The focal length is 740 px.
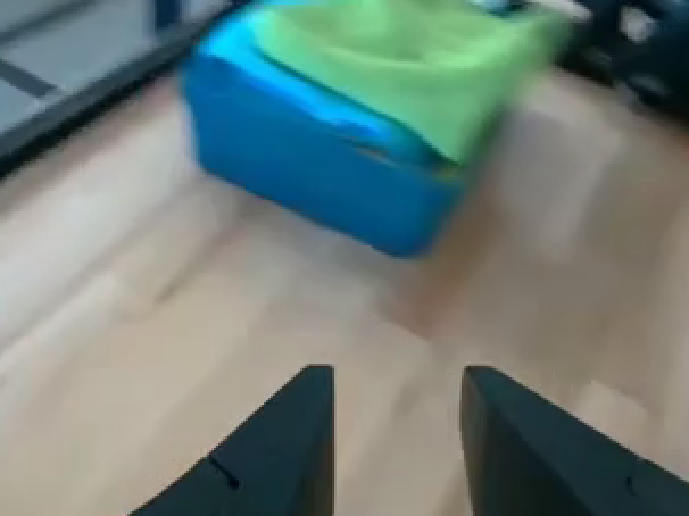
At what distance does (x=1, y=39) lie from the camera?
2145mm

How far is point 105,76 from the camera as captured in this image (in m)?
0.54

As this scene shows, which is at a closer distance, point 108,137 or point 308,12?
point 308,12

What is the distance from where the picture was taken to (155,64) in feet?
1.85

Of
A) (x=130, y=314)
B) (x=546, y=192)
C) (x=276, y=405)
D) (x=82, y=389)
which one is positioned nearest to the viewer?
(x=276, y=405)

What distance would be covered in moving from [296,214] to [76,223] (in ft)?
0.45

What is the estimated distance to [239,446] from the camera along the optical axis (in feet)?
0.25

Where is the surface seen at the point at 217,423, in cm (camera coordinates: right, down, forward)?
(-6.2, 8.1, 35.8)

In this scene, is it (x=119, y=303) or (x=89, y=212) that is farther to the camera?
(x=89, y=212)

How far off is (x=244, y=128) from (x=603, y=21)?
0.27 meters

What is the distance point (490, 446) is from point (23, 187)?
42.9 cm

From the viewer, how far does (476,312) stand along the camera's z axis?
0.44 metres

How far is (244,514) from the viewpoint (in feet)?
0.20

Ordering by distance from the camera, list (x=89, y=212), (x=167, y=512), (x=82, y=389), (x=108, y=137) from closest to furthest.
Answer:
1. (x=167, y=512)
2. (x=82, y=389)
3. (x=89, y=212)
4. (x=108, y=137)

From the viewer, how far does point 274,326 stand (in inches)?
16.10

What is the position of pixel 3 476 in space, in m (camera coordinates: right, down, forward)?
(-0.151, 0.096, 0.321)

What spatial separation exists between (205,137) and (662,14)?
12.45 inches

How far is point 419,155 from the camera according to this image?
43.3cm

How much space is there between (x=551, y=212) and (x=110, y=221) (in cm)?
30.0

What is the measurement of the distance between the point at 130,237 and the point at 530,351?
24.5 centimetres

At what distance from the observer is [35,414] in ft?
1.13

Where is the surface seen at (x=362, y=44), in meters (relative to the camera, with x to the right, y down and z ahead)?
(0.011, -0.132, 0.458)

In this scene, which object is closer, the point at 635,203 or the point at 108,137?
the point at 108,137
